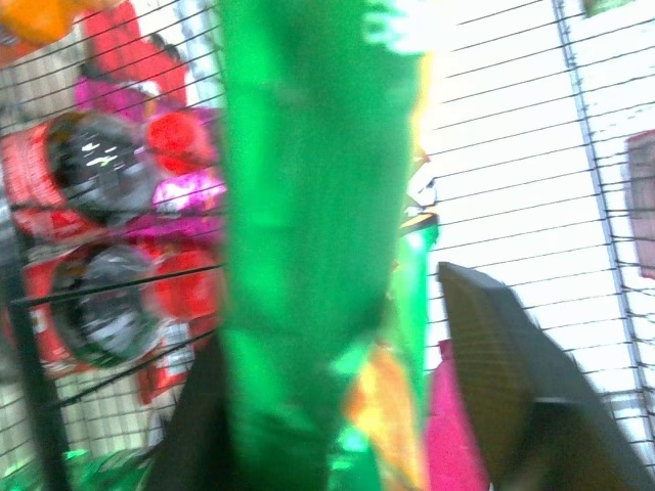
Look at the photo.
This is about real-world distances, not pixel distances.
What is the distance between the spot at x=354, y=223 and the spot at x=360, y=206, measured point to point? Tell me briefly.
They're about 3 mm apart.
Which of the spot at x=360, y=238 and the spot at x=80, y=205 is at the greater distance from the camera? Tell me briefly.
The spot at x=80, y=205, it's more distant.
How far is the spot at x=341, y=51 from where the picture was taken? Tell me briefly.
Roughly 54 mm.
